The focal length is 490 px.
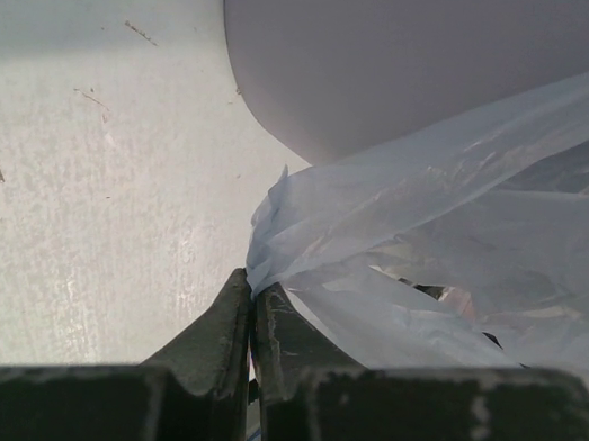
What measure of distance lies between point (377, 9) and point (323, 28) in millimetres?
20

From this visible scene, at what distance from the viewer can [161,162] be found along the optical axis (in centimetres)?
20.3

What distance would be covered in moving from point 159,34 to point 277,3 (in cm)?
4.4

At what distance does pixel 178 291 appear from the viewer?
25.7 cm

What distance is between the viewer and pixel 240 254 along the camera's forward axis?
0.282 metres

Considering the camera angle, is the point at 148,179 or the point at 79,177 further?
the point at 148,179

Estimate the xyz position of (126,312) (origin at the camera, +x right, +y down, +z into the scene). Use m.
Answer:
(-0.084, 0.046, 0.235)

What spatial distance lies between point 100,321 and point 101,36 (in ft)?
0.435

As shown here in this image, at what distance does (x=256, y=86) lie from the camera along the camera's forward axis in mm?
201

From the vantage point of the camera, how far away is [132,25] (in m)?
0.162

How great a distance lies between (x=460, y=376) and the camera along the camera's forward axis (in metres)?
0.034

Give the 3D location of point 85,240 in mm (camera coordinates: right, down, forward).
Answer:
(-87, 8, 194)

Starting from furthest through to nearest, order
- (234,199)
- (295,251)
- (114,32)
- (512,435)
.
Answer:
(234,199), (114,32), (295,251), (512,435)

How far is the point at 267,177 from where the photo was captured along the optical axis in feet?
0.861

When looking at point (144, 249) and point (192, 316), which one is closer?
point (144, 249)

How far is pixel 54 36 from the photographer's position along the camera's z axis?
14.5 centimetres

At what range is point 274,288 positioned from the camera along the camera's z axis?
4.84 inches

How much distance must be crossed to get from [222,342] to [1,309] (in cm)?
13.9

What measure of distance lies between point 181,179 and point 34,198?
0.216 ft

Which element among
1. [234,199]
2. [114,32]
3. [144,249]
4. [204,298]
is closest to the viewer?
[114,32]

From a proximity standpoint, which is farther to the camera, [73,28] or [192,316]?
[192,316]

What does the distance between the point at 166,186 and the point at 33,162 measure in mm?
61

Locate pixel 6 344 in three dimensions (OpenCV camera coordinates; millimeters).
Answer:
(-120, 52, 191)
